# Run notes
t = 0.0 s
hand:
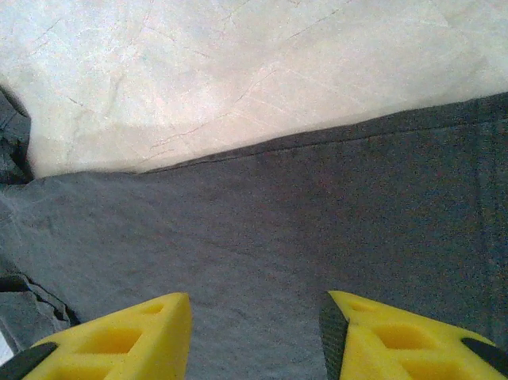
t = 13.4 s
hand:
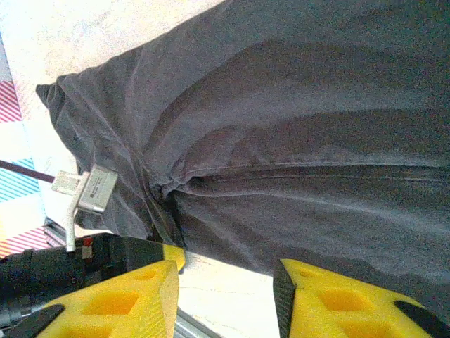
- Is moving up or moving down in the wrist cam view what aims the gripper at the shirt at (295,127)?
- Up.
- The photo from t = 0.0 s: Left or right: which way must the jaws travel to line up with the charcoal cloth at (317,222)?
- Right.
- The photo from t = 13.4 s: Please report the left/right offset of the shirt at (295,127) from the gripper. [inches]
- 2.0 inches right.
